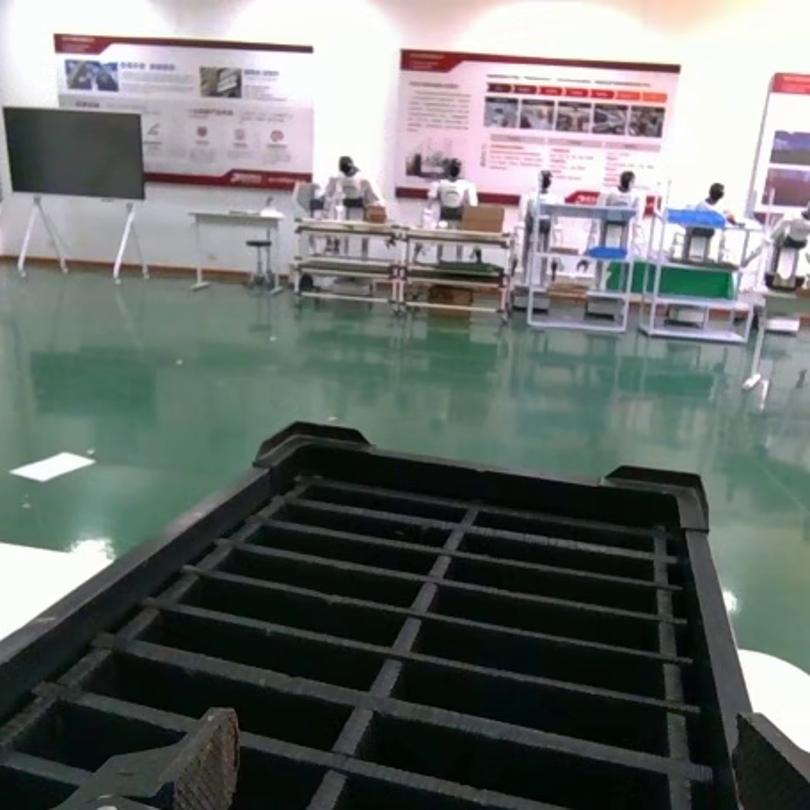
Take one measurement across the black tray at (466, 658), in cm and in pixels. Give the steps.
Real span ≈ 34.8 cm
Edges: (14, 634), (732, 644)
Apparent span = √((732 - 14)² + (644 - 634)²) = 718 px
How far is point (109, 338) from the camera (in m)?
4.705
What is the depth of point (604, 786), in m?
0.304
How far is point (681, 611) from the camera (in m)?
0.426
